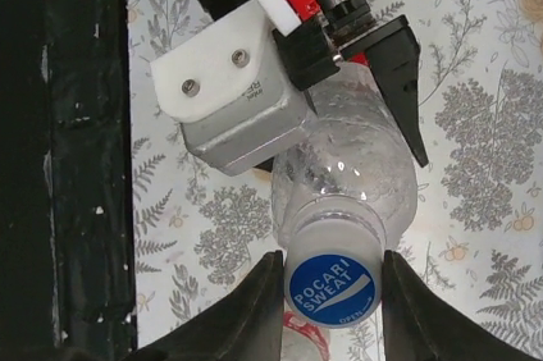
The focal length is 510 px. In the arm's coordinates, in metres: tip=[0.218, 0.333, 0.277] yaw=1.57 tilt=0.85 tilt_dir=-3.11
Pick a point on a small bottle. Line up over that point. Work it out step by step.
Small bottle: at (343, 186)
Spot straight below the gripper: (335, 263)
Gap right in the picture ≈ 0.002 m
Gap up in the picture ≈ 0.023 m
Picture right, in the arm's axes = (cos(yaw), sin(yaw)) = (cos(1.57), sin(1.57)) = (0.001, 1.000)
Picture up, in the arm's axes = (-sin(yaw), cos(yaw)) = (-1.000, 0.001)
Move = gap right * picture right + gap up * picture up = 0.002 * (0.001, 1.000) + 0.023 * (-1.000, 0.001) = (-0.023, 0.002) m
Target = tip + move = (0.218, 0.333) + (-0.023, 0.002) = (0.195, 0.335) m
Length of the move = sqrt((-0.023)^2 + 0.002^2) = 0.023 m
Lined up to begin with (within 0.02 m)? 0.023 >= 0.02, so no
